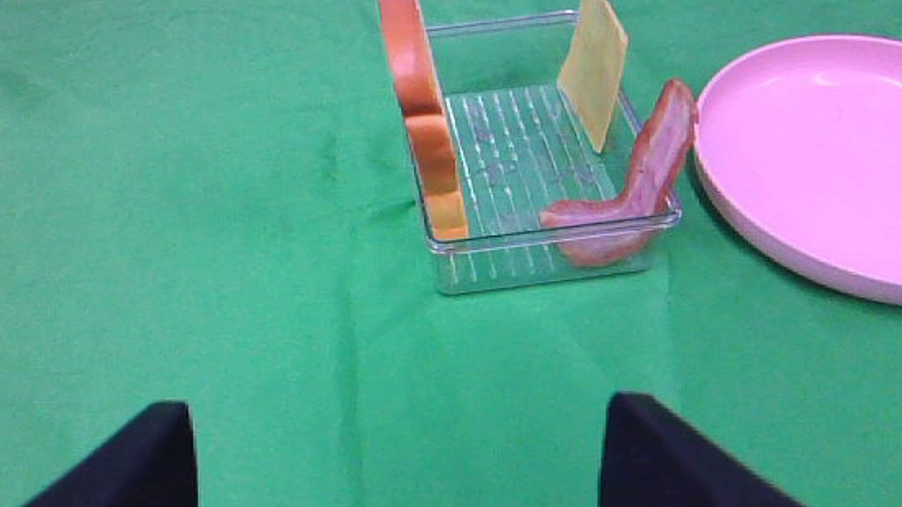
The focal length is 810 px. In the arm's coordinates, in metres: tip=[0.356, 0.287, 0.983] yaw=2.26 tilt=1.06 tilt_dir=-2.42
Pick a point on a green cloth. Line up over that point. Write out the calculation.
Green cloth: at (202, 213)
Spot straight below the gripper: below the image
Error right in the image ~ -0.125 m
Error up in the image ~ 0.278 m
Image right, in the arm's axes = (cos(yaw), sin(yaw)) = (cos(2.26), sin(2.26)) = (-0.636, 0.772)
Image up, in the arm's axes = (-sin(yaw), cos(yaw)) = (-0.772, -0.636)
Move = error right * image right + error up * image up = -0.125 * (-0.636, 0.772) + 0.278 * (-0.772, -0.636) = (-0.135, -0.273) m
Target = tip + move = (0.356, 0.287) + (-0.135, -0.273) = (0.221, 0.014) m
Distance to move = sqrt((-0.135)**2 + (-0.273)**2) = 0.305 m
Lined up already (within 0.02 m)? 0.305 >= 0.02, so no
